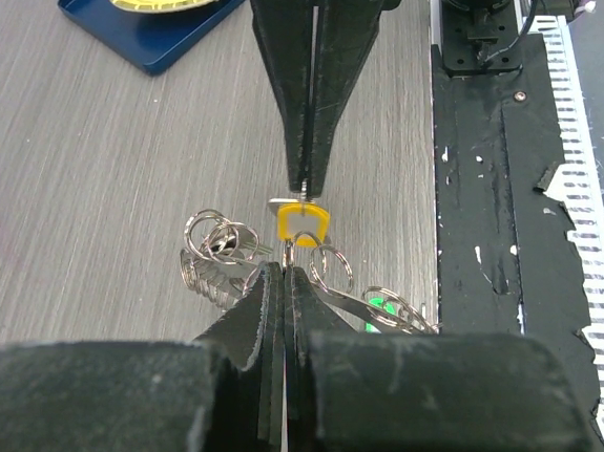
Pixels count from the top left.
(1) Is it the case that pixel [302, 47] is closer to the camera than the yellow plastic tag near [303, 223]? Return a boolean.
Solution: true
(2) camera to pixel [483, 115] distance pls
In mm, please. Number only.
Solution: 378
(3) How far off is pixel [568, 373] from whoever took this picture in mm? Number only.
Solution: 289
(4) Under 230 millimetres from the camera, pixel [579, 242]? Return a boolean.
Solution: false
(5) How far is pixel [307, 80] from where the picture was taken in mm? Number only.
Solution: 132
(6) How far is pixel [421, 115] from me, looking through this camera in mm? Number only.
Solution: 388
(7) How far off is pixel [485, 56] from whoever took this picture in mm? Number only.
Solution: 392
